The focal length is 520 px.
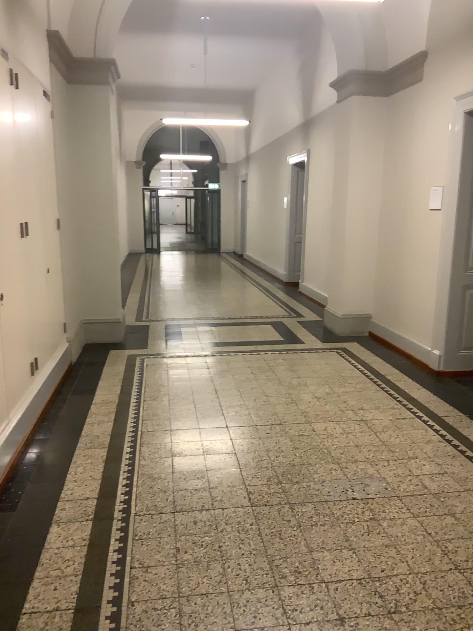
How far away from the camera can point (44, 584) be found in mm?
2143

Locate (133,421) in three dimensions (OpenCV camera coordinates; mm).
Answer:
(-735, 810, 3760)

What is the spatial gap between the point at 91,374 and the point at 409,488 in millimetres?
2889

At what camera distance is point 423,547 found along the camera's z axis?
241 cm

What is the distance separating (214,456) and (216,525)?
0.73 metres

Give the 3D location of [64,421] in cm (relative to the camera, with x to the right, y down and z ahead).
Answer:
(-122, 80, 372)

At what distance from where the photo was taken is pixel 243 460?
3213mm

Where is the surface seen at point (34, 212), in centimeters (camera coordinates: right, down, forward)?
(-146, -70, 381)

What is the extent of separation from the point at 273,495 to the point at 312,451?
609mm

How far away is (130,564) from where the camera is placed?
2279mm

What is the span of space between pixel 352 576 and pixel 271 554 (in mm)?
361

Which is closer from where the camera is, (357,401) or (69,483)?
(69,483)

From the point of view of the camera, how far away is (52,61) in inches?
185

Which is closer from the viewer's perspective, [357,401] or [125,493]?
[125,493]

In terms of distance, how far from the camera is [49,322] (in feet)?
14.4

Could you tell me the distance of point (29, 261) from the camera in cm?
362

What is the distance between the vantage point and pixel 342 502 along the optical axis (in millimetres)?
2762

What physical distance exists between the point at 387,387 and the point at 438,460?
52.4 inches

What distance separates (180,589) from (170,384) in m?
2.43

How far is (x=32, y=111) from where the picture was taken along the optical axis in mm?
3834
